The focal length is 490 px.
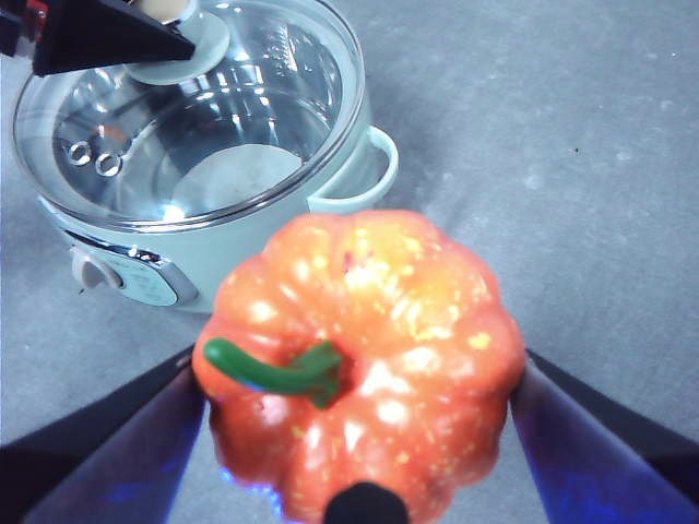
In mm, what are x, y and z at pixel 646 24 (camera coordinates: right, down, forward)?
(321, -264, 550)

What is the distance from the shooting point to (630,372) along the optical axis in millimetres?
360

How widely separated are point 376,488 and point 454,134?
0.45 metres

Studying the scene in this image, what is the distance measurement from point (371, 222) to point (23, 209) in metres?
0.49

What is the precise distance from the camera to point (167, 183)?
0.44 meters

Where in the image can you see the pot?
[274,229]

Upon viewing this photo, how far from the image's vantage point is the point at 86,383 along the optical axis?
1.258ft

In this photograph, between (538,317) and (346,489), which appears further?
(538,317)

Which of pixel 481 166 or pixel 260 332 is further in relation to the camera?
pixel 481 166

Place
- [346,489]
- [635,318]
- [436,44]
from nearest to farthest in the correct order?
[346,489]
[635,318]
[436,44]

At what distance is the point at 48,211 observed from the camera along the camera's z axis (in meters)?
0.32

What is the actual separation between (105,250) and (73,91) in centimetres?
16.0

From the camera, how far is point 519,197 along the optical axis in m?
0.44

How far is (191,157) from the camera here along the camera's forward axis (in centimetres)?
46.1

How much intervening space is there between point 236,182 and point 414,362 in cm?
38.3

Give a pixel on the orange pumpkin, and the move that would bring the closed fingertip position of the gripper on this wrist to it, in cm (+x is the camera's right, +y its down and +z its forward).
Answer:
(371, 361), offset (0.3, -0.6, -3.7)

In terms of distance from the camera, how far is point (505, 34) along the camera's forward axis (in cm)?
55.8

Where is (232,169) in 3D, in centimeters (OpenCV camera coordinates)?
(-11.6, -8.4, 45.4)

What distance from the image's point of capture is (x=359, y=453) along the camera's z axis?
0.280 feet
